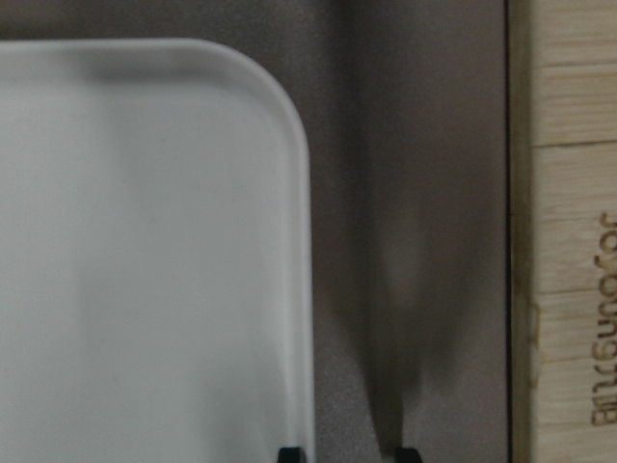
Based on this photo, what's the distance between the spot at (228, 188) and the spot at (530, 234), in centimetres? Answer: 9.5 cm
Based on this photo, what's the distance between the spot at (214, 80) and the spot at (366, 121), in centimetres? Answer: 4.9 cm
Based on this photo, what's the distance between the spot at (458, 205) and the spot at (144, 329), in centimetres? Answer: 11.2 cm
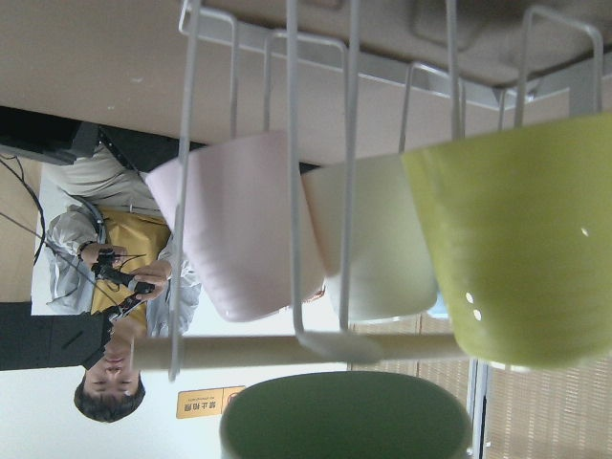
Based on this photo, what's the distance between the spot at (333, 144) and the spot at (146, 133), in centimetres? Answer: 22.4 cm
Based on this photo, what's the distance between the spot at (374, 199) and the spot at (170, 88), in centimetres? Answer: 23.5 cm
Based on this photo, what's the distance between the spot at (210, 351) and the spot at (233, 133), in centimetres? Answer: 10.8 cm
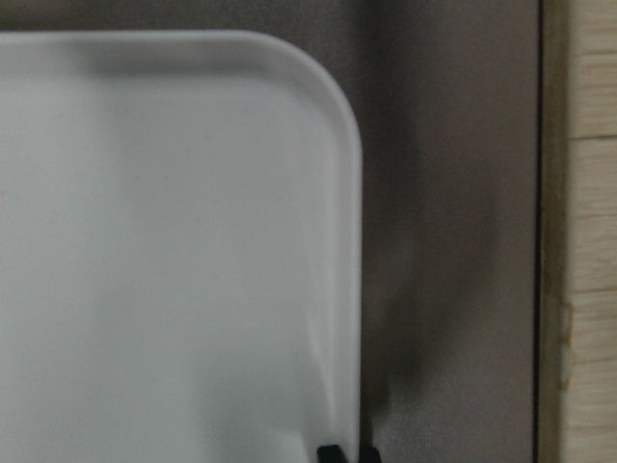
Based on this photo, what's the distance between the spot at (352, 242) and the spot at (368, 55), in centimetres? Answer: 5.7 cm
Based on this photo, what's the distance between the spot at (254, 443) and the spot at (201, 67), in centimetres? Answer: 12.1 cm
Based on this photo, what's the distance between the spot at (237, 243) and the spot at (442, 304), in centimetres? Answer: 7.0 cm
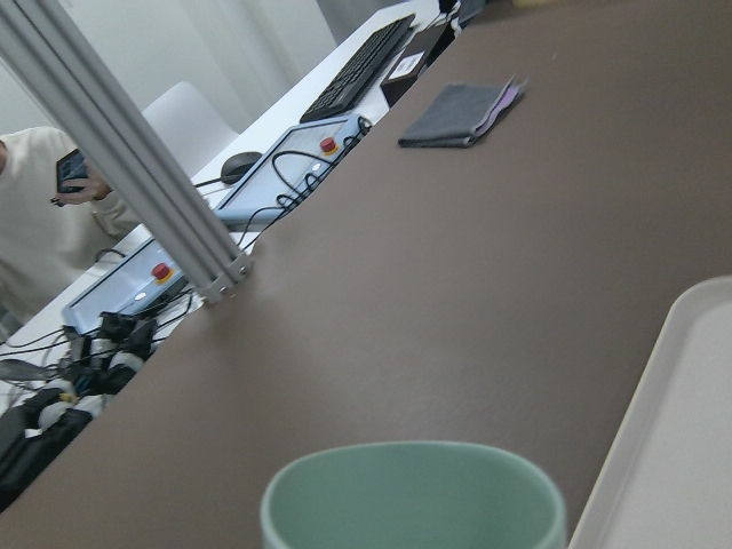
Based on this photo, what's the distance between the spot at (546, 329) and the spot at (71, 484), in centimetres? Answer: 40.6 cm
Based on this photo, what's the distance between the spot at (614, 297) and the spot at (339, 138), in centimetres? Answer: 70.4 cm
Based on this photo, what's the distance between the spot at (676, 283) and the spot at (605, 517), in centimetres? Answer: 18.6 cm
